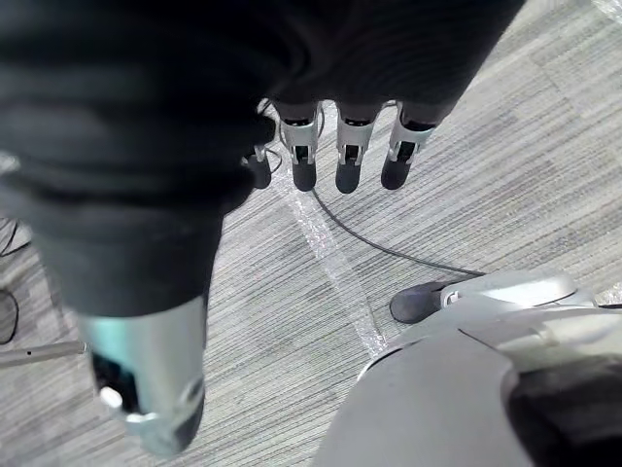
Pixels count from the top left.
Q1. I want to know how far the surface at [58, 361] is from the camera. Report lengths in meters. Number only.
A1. 0.813

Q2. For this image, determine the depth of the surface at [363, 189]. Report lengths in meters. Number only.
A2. 0.615

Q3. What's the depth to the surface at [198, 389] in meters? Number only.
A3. 0.077

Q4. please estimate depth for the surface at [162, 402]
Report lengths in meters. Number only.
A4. 0.069

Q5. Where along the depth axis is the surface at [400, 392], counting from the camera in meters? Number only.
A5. 0.114

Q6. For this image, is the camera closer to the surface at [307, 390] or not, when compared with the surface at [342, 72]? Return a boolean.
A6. false

